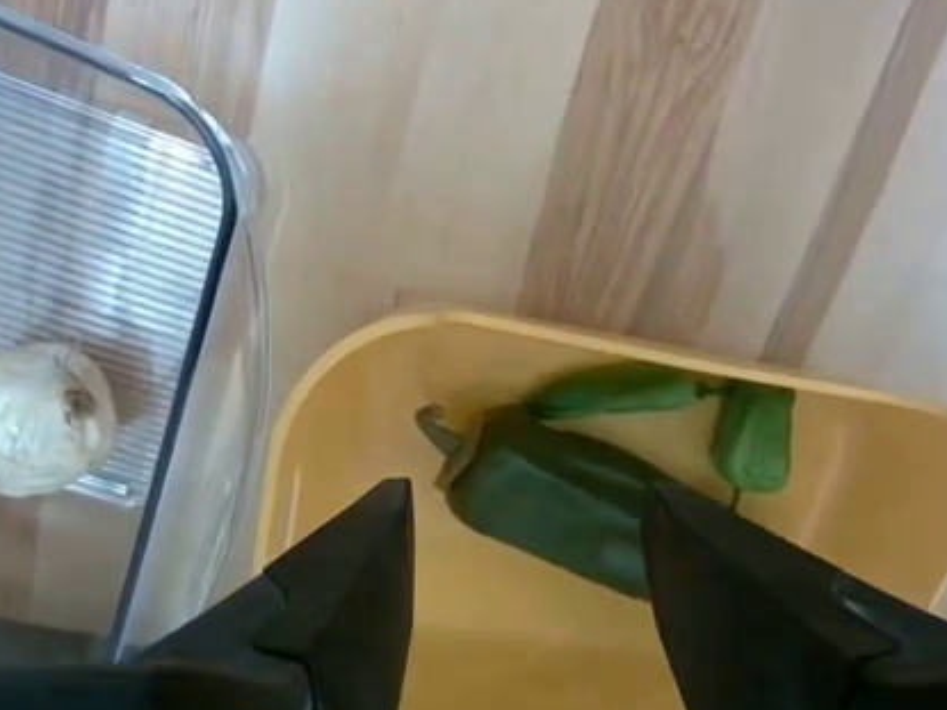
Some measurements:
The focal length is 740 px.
The TCP must translate sideways to align with the yellow bin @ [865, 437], by 5.0 inches right.
The TCP must translate sideways to align with the white garlic, by 5.0 inches left.
